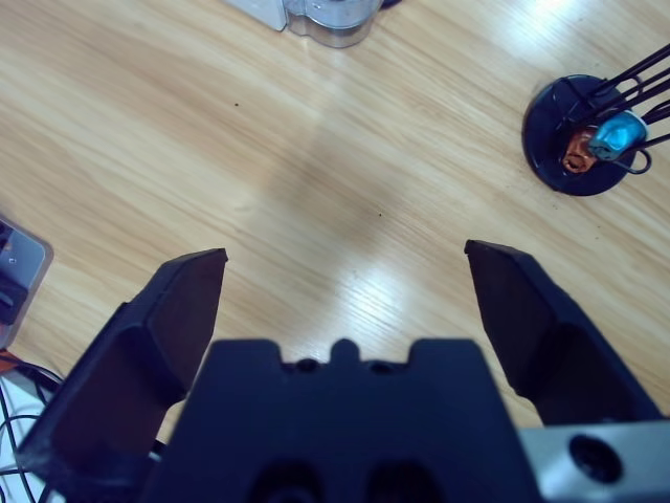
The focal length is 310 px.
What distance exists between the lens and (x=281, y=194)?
28.0 centimetres

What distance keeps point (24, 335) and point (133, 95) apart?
241 millimetres

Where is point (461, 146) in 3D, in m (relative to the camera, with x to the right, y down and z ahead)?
(0.107, -0.110, 0.284)

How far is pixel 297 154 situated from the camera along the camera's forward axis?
0.916ft

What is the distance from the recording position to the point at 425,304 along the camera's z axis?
28.8cm

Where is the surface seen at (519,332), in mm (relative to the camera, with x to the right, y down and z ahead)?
(49, 18, 86)

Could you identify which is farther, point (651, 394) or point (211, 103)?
point (651, 394)

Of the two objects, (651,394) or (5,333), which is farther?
(651,394)

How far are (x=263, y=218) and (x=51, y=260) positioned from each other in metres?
0.20

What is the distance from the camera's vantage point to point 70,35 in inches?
10.56

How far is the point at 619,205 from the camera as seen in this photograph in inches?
11.47

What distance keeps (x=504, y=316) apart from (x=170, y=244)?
27.7 cm

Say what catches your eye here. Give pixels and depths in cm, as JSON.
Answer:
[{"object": "stand", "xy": [575, 137], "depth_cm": 25.3}]

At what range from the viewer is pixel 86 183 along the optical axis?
0.27m

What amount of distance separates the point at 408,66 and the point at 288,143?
12.9 centimetres

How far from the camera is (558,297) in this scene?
77 mm

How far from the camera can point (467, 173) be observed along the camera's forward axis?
0.28m
